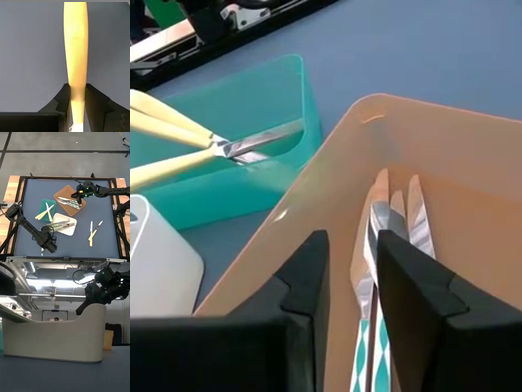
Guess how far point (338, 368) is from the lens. approx. 0.22 metres
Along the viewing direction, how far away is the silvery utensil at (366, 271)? approx. 0.24 metres
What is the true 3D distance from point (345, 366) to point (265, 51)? approx. 0.40 metres
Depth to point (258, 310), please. approx. 0.06 metres
